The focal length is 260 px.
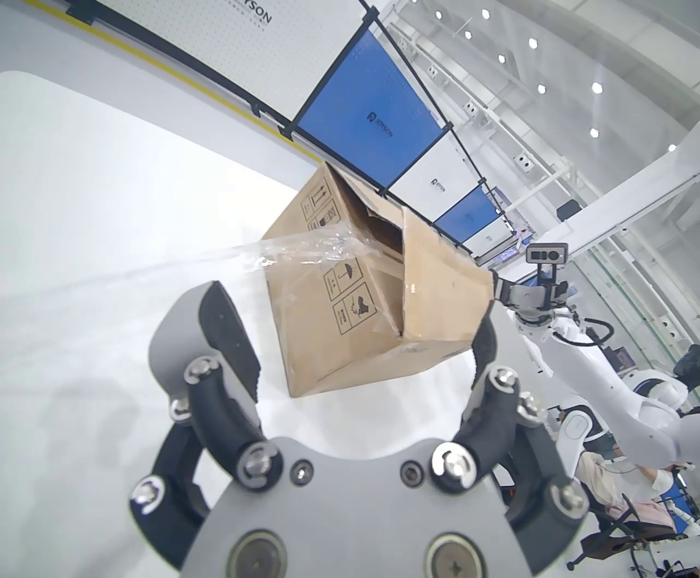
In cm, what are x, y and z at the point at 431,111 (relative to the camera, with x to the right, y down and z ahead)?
(75.7, -180.5, 259.8)

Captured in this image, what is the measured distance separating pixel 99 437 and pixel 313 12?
2500mm

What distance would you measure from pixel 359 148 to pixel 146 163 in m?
2.72

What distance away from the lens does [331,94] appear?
2.18 m

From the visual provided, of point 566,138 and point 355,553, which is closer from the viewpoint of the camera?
point 355,553

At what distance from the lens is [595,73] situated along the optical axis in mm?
4074

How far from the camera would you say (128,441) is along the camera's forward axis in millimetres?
181

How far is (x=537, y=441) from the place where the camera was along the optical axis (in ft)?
0.24

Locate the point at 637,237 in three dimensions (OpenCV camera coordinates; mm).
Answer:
(6024, -1104, 5151)

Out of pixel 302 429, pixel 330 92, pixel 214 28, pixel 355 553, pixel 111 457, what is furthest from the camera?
pixel 330 92

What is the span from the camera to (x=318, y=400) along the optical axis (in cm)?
31.8

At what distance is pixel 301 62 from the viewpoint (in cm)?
190.8

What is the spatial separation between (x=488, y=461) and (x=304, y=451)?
4.5 centimetres

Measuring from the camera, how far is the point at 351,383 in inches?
13.47

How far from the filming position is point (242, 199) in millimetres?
424

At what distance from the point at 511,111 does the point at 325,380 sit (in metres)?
7.60

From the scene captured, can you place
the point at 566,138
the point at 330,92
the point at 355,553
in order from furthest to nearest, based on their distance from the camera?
1. the point at 566,138
2. the point at 330,92
3. the point at 355,553

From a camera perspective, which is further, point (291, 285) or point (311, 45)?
point (311, 45)

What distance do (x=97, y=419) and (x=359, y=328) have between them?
8.24 inches

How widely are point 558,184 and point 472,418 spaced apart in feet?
23.67

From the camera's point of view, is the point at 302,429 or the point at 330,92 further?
the point at 330,92

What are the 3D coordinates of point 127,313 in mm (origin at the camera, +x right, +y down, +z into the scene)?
(-207, 22, 225)

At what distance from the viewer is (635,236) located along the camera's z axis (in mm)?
5189
